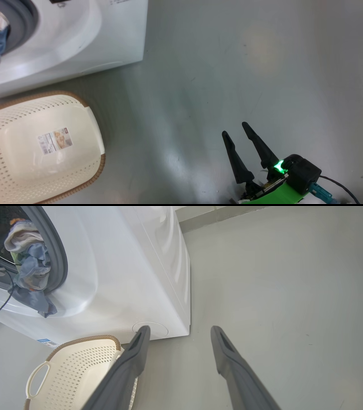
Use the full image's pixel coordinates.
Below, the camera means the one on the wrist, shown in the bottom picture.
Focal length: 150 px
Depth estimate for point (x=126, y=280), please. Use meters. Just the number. 0.306
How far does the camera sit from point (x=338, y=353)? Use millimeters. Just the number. 348
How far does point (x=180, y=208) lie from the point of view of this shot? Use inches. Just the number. 37.7
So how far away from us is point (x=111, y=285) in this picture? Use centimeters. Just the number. 31.5
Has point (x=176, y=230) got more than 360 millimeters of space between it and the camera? Yep
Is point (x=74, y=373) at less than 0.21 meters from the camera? Nope
